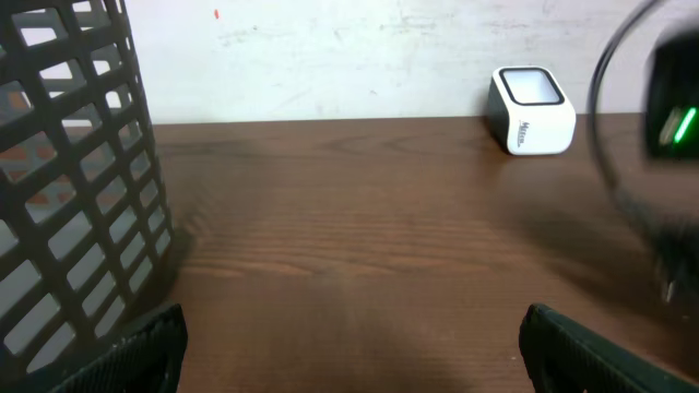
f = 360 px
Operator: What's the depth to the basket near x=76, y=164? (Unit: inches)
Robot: 7.1
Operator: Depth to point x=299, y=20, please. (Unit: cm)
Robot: 51.1
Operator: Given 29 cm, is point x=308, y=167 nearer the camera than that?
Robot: nope
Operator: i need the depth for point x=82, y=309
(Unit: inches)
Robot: 7.7
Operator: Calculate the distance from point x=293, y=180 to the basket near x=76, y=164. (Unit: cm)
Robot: 26.9
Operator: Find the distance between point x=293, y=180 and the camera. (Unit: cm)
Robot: 43.9
